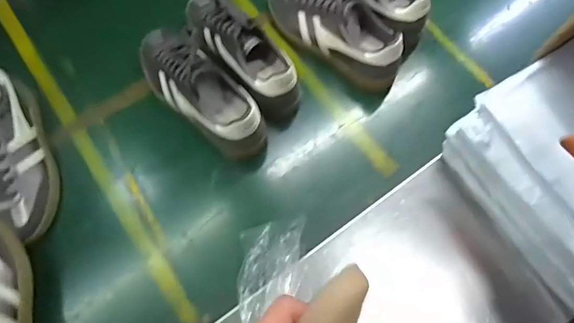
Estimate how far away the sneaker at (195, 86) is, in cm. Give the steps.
Opposite edges: (143, 37), (261, 151)
Real span across the line of sight ~ 24.4 cm
Span in pixels = sqrt((261 - 143)**2 + (151 - 37)**2) = 164 px
Focal length ~ 400 px
Distance from the camera = focal length * real span / span in pixels = 400 * 24.4 / 164 = 59.5 cm
